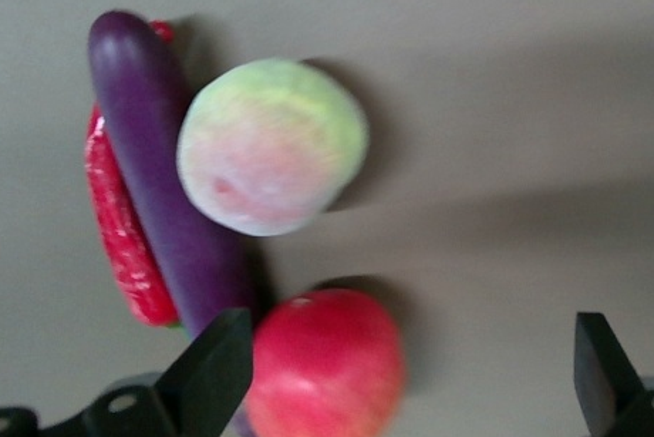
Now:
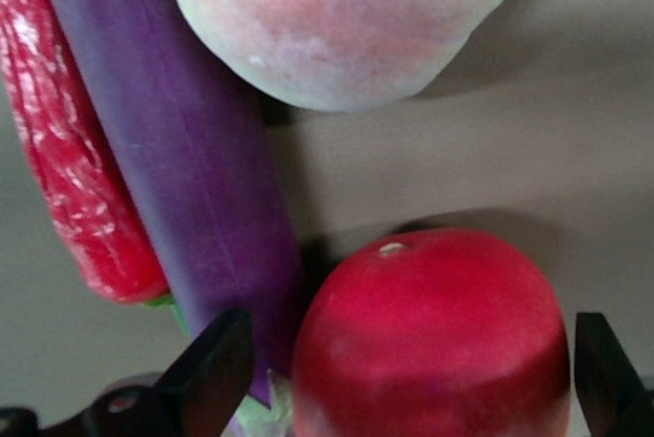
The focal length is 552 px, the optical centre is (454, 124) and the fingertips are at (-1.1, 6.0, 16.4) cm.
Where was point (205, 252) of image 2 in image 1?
[199, 300]
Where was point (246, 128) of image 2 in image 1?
[224, 236]
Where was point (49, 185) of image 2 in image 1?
[114, 260]
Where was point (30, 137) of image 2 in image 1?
[104, 233]
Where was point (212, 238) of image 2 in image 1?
[204, 293]
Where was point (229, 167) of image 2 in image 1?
[213, 256]
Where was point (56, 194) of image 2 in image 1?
[118, 265]
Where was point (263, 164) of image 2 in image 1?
[233, 254]
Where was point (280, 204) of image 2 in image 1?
[244, 272]
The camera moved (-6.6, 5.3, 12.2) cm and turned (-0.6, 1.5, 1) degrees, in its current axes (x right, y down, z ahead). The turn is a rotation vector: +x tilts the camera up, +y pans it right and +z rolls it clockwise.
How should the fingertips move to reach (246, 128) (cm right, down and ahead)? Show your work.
Match in image 1: (224, 236)
Lens distortion: small
Without the rotation = (224, 236) rotated by (0.6, -1.5, -1) degrees = (209, 235)
Parallax in y = 235 − 128 = 107 px
Pixels from centre = 235 − 124 = 111 px
Depth = (focal length × move down − pixels from centre × move ahead) ÷ parallax = (552 × 5.3 − 111 × 12.2) ÷ 107 = (2925.6 − 1354.2) ÷ 107 = 1571.4 ÷ 107 = 14.7 cm
Right of the camera = (x − centre x) × depth ÷ focal length = (246 − 454) × 14.7 ÷ 552 = -5.5 cm
Down from the camera = (y − centre y) × depth ÷ focal length = (128 − 124) × 14.7 ÷ 552 = 0.1 cm
Offset = (right, down, depth) − fingertips = (-5.5, 0.1, 14.7) − (-1.1, 6.0, 16.4) = (-4.4, -5.9, -1.7) cm
Would the fingertips close on that exact spot? no
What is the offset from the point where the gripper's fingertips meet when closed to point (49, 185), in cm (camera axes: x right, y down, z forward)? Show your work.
Match in image 1: (114, 260)
Lens distortion: small
Without the rotation = (114, 260) rotated by (0.6, -1.5, -1) degrees = (97, 262)
Parallax in y = 262 − 185 = 77 px
Pixels from centre = 262 − 124 = 138 px
Depth = (focal length × move down − pixels from centre × move ahead) ÷ parallax = (552 × 5.3 − 138 × 12.2) ÷ 77 = (2925.6 − 1683.6) ÷ 77 = 1242 ÷ 77 = 16.1 cm
Right of the camera ≈ -12.0 cm
Down from the camera ≈ 1.8 cm
Offset = (right, down, depth) − fingertips = (-12.0, 1.8, 16.1) − (-1.1, 6.0, 16.4) = (-10.9, -4.2, -0.3) cm
Would the fingertips close on that exact spot? no
